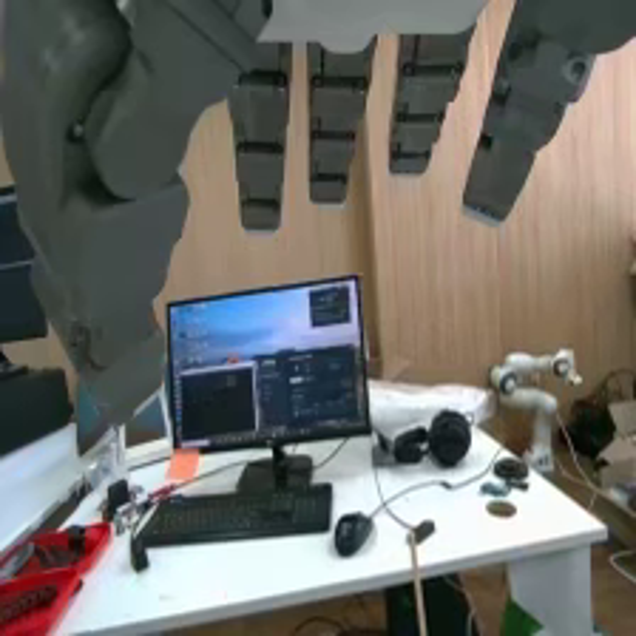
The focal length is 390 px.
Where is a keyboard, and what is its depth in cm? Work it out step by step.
Pixel: (302, 512)
Edge pixels: (147, 524), (331, 508)
Size in pixels = √((331 − 147)² + (524 − 508)²) = 185 px
True size ≈ 43.0 cm
Distance = focal length × true size ÷ size in pixels = 390 × 43.0 ÷ 185 = 90.6 cm
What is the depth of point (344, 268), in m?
2.800
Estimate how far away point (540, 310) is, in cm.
281.0
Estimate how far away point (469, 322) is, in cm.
259.4
